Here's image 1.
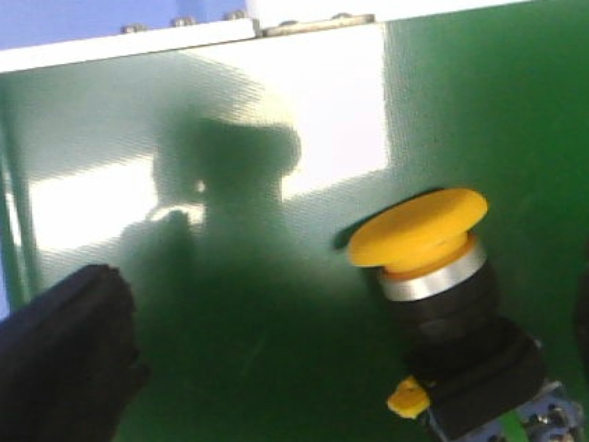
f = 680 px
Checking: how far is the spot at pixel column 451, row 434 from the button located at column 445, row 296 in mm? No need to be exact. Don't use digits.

thirty-four millimetres

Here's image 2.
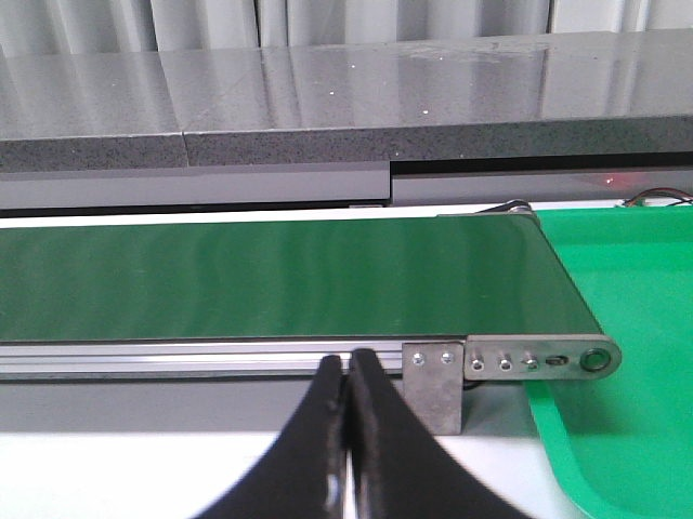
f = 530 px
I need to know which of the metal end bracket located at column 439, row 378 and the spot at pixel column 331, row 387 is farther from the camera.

the metal end bracket located at column 439, row 378

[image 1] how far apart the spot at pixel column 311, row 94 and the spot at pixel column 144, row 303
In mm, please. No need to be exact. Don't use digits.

seventy-three millimetres

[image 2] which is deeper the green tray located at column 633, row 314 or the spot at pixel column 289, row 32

the spot at pixel column 289, row 32

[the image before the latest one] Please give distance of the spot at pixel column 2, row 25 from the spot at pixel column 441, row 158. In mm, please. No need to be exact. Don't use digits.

one hundred sixty-three millimetres

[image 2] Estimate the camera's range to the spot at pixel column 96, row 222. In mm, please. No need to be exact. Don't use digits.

six hundred fourteen millimetres

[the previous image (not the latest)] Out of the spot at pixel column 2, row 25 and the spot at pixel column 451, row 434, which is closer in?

the spot at pixel column 451, row 434

